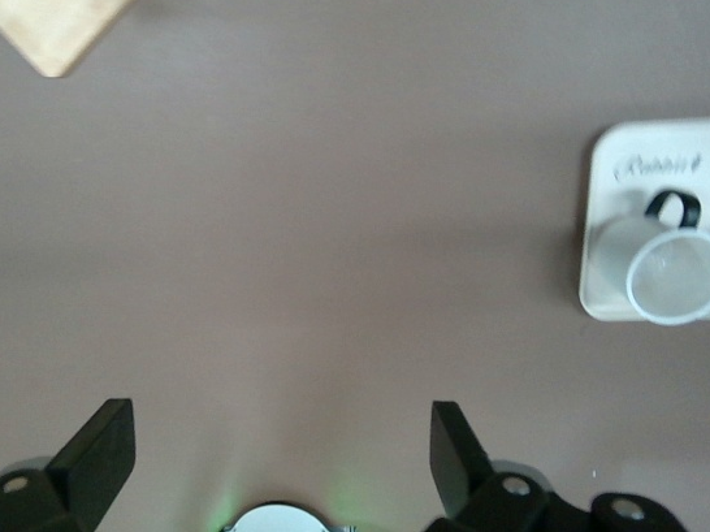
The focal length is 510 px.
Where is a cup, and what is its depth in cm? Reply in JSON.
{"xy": [669, 268], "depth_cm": 55.9}
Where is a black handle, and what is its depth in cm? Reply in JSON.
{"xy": [692, 210], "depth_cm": 47.5}
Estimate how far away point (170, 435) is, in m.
0.675
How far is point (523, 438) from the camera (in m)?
0.639
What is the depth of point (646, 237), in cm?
48.5
